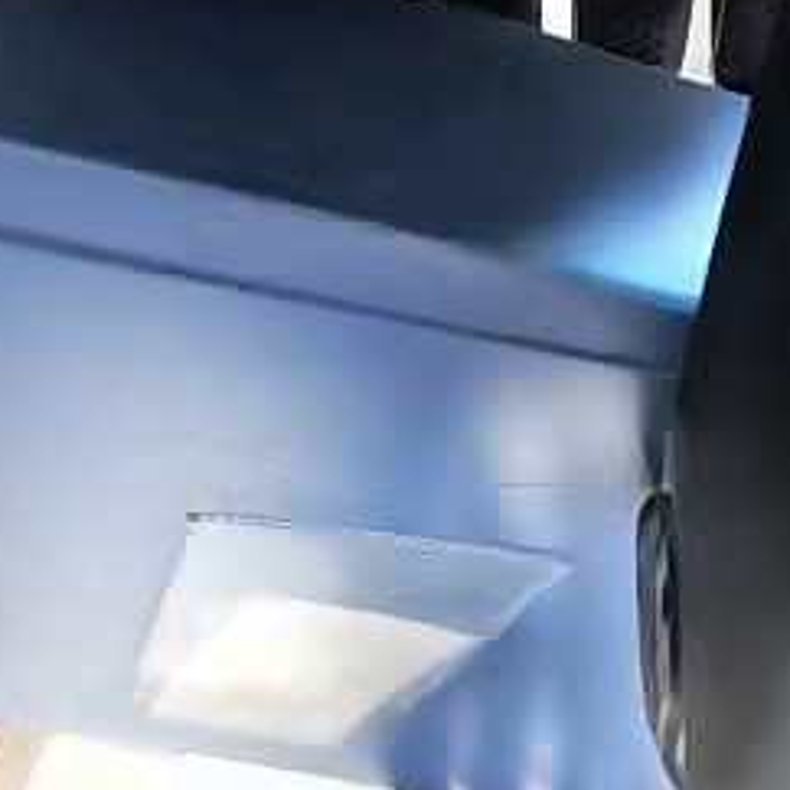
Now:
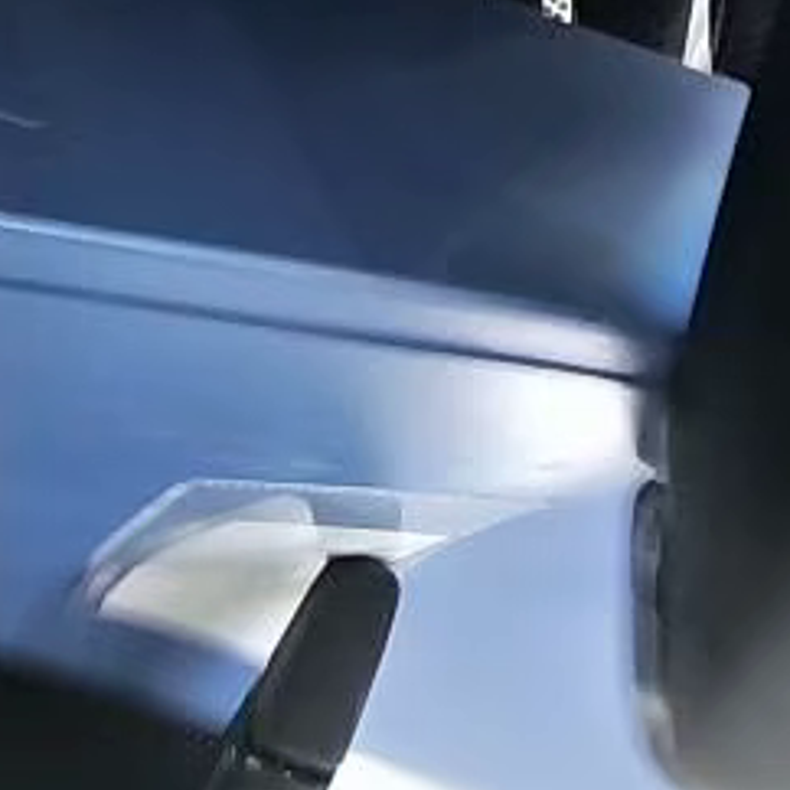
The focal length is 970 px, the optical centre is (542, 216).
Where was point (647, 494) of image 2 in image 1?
on the gripper
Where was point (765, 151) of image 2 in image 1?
on the gripper
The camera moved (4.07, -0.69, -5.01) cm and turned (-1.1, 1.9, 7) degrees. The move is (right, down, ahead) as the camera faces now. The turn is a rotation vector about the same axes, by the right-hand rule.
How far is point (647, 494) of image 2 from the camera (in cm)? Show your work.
Match in image 1: it moves with the camera, so can't triangulate
Estimated depth ≈ 9.1 cm
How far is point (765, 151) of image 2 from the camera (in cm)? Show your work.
Match in image 1: it moves with the camera, so can't triangulate
Estimated depth ≈ 6.5 cm
